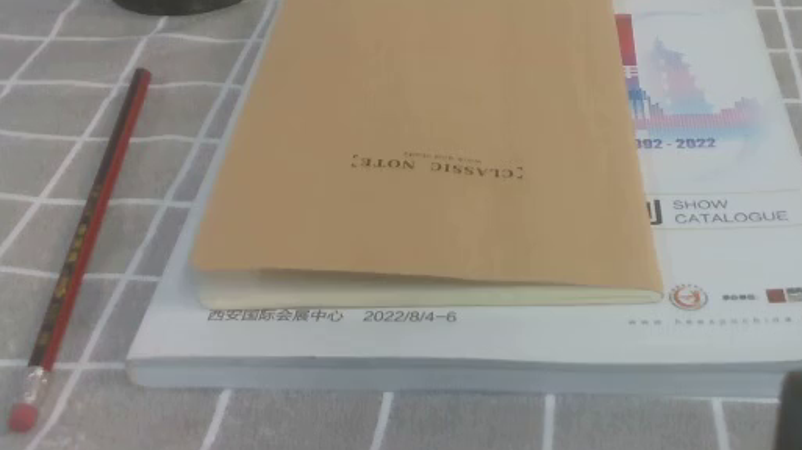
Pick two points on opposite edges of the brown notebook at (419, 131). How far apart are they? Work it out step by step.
True span ≈ 14.1 cm
Edge pixels: (233, 134), (632, 129)
Span in pixels = sqrt((632 - 233)^2 + (134 - 129)^2) = 399 px
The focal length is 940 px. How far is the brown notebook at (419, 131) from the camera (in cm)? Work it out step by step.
Distance from the camera = focal length * true span / span in pixels = 940 * 14.1 / 399 = 33.2 cm
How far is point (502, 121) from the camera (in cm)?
33.9
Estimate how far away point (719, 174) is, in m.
0.331
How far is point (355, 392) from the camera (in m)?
0.281
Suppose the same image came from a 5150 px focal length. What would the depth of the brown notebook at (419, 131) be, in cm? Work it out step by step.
Distance from the camera = focal length * true span / span in pixels = 5150 * 14.1 / 399 = 182.0 cm
